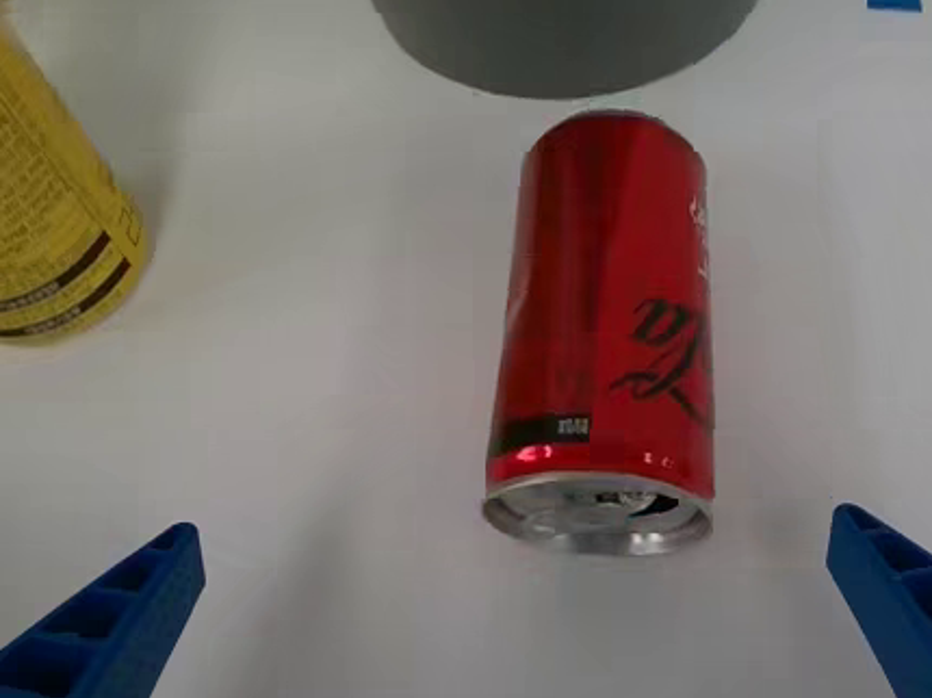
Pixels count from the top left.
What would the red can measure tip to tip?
113 mm, roughly.
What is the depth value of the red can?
The camera is 182 mm from the red can.
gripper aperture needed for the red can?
49 mm or so.
